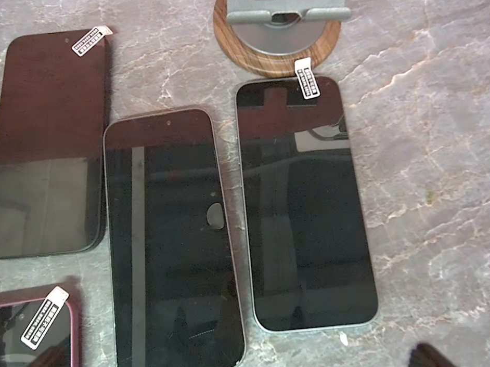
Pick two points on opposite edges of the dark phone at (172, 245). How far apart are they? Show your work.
True size ~ 6.9 cm
Opposite edges: (111, 255), (228, 237)
Size in pixels = sqrt((228 - 111)**2 + (255 - 237)**2) = 118 px
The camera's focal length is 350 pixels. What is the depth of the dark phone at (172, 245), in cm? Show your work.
Depth = focal length * true size / size in pixels = 350 * 6.9 / 118 = 20.5 cm
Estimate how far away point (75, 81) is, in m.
0.24
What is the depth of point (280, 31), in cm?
25.1
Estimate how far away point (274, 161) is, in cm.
22.3
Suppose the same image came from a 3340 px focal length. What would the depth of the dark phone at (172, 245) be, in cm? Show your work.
Depth = focal length * true size / size in pixels = 3340 * 6.9 / 118 = 195.3 cm
